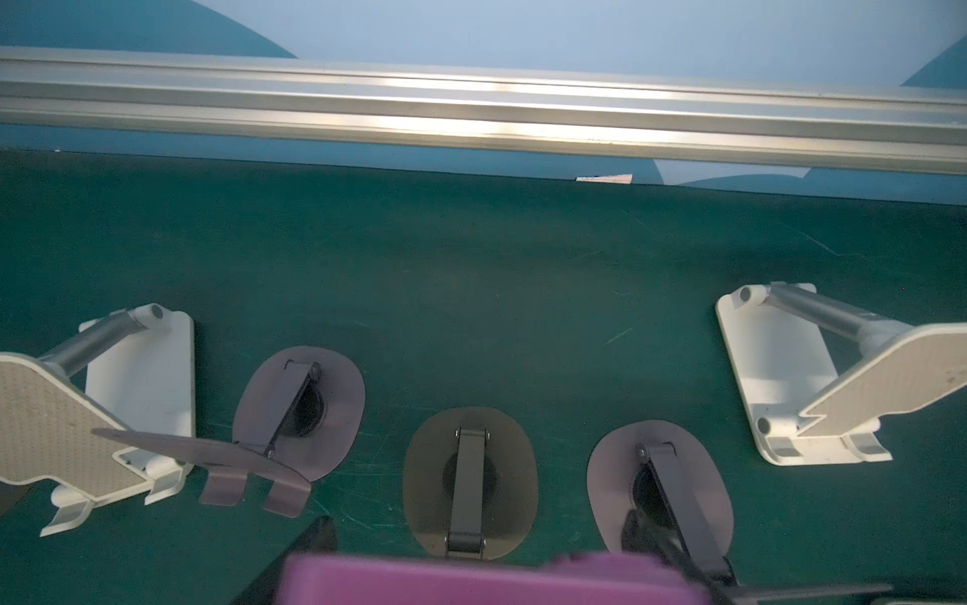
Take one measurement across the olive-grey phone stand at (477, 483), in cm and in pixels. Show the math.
Real size ≈ 8.2 cm
Edges: (403, 483), (538, 483)
Size in pixels = 538 − 403 = 135 px
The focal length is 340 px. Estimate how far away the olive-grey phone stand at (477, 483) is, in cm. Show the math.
Distance = focal length × real size ÷ size in pixels = 340 × 8.2 ÷ 135 = 20.7 cm
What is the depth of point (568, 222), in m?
0.275
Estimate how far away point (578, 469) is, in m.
0.209
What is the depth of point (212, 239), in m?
0.272
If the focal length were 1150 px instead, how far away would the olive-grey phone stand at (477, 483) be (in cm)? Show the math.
Distance = focal length × real size ÷ size in pixels = 1150 × 8.2 ÷ 135 = 69.9 cm
